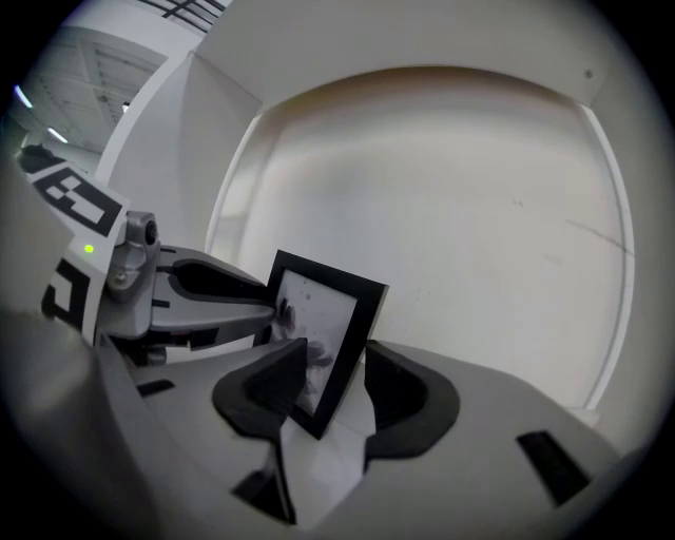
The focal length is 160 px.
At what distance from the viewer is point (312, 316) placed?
0.132 meters

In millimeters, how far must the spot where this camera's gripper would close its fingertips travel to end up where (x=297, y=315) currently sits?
43

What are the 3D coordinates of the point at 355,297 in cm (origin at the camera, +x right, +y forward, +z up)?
(1.4, 11.9, -2.5)

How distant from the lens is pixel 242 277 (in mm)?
145

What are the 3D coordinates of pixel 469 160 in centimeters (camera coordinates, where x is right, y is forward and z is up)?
(16.4, 14.2, 12.9)

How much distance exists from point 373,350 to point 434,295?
9.9cm

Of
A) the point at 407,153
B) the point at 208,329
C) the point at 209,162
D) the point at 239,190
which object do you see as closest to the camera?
the point at 208,329

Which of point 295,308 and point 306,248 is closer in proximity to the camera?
point 295,308

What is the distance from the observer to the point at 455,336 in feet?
0.438

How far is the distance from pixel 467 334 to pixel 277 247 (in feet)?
1.020

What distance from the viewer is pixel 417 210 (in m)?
0.173

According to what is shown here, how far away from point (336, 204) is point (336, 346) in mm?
195

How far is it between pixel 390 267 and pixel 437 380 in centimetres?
13.7

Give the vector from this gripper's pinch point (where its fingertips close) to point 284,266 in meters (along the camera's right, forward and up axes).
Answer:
(-0.046, 0.047, 0.051)

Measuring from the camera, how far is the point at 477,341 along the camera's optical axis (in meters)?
0.121

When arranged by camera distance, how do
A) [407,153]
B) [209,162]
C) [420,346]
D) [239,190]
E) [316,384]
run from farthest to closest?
[239,190]
[209,162]
[407,153]
[420,346]
[316,384]

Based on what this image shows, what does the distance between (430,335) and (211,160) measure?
1.568ft

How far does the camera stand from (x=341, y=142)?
0.819ft

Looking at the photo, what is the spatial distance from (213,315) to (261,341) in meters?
0.083

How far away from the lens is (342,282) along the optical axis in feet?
0.408

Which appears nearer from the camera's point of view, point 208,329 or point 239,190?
point 208,329

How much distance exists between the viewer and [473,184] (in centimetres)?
14.1

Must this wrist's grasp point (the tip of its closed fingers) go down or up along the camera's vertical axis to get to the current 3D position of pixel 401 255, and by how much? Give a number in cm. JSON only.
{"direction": "up", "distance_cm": 6.3}

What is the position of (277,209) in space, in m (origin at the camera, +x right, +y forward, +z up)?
(-0.123, 0.308, 0.114)

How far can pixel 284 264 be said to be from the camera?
0.154 metres

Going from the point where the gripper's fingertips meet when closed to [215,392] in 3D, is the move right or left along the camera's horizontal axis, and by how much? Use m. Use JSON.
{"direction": "left", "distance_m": 0.040}

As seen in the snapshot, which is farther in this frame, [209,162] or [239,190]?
[239,190]
